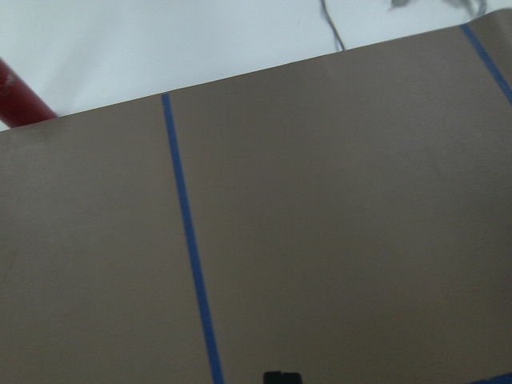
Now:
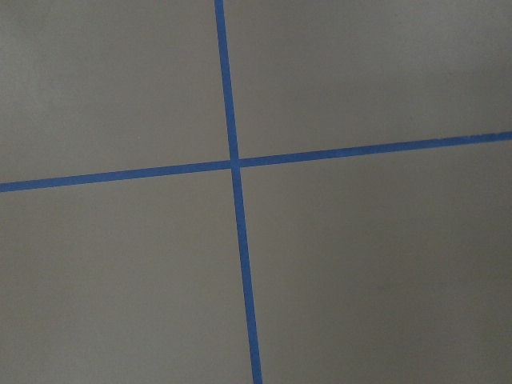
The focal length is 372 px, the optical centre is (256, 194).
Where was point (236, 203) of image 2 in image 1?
out of view
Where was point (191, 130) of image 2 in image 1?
out of view
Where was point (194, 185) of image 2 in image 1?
out of view
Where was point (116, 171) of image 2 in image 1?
out of view
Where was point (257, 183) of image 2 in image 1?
out of view
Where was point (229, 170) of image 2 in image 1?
out of view
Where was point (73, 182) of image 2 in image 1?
out of view
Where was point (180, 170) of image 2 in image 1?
out of view
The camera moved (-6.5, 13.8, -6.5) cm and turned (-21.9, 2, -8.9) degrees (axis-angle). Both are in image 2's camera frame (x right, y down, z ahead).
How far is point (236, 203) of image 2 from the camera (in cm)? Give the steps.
Match in image 1: out of view, so can't triangulate
Depth by eye: about 41.6 cm
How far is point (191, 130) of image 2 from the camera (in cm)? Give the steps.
Match in image 1: out of view, so can't triangulate
Depth by eye: about 42.2 cm
